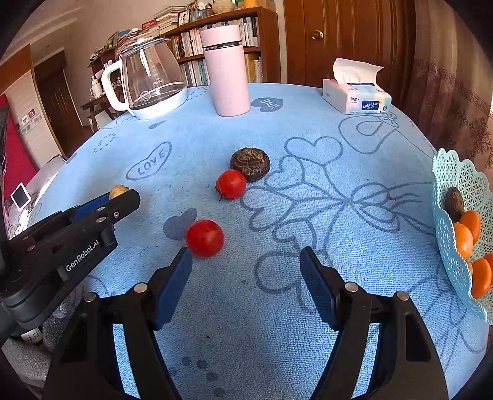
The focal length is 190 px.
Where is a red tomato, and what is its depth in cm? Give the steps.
Location: (204, 238)
Opposite edges: (193, 223), (216, 253)
Size in the image = sqrt((216 - 193)^2 + (253 - 223)^2) = 38 px
Physical size ≈ 2.8 cm
Depth = focal length * physical size / size in the image = 190 * 2.8 / 38 = 14.0 cm
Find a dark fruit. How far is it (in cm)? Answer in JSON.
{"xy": [252, 161], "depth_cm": 18.3}
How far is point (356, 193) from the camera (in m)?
0.166
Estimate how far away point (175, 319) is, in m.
0.110
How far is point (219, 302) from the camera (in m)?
0.118
